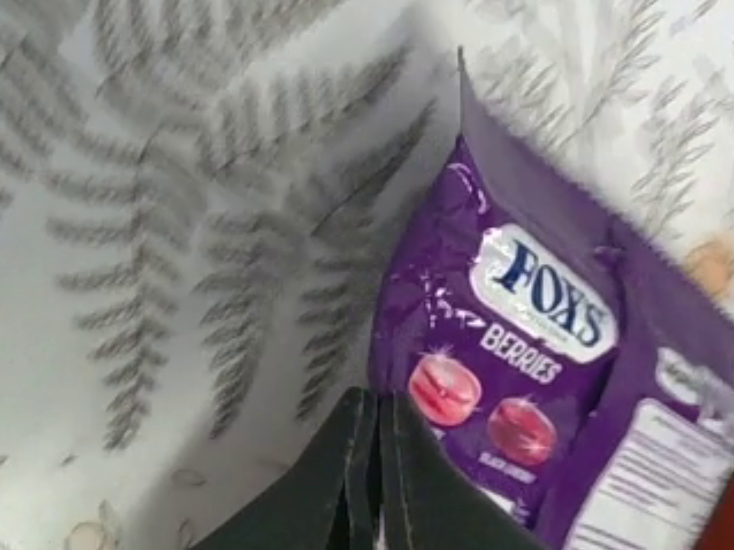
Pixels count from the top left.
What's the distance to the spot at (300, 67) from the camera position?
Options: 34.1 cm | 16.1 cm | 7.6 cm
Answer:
16.1 cm
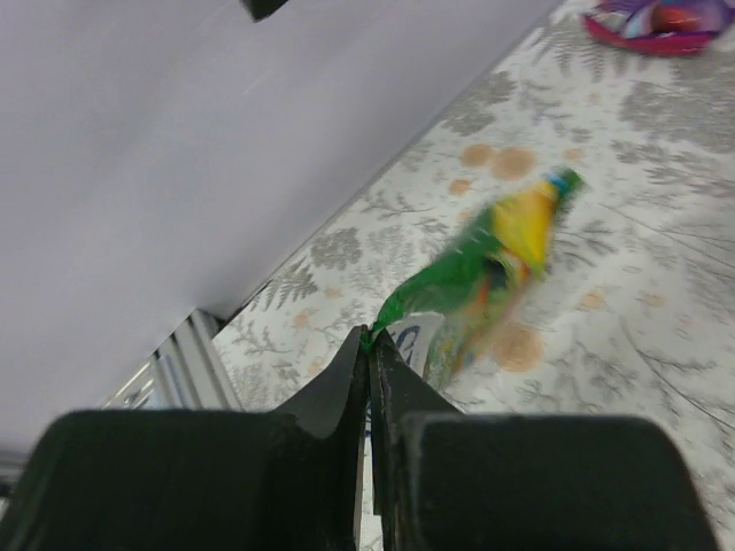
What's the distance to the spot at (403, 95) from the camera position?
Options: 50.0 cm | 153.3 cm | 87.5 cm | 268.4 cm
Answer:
50.0 cm
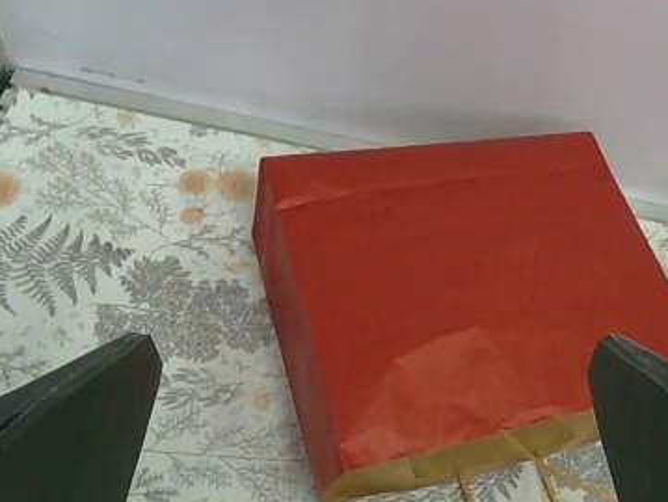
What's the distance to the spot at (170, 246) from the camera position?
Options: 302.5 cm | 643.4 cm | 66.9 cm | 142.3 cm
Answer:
66.9 cm
